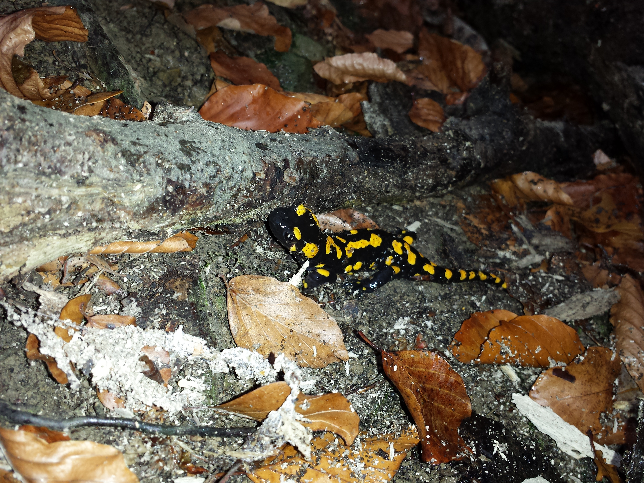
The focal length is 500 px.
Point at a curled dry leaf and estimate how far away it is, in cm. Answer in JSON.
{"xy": [305, 405], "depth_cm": 25.7}
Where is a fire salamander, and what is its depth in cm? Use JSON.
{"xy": [359, 253], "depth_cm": 35.3}
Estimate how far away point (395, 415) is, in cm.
28.7
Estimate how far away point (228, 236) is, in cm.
30.5
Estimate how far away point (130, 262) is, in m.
0.271
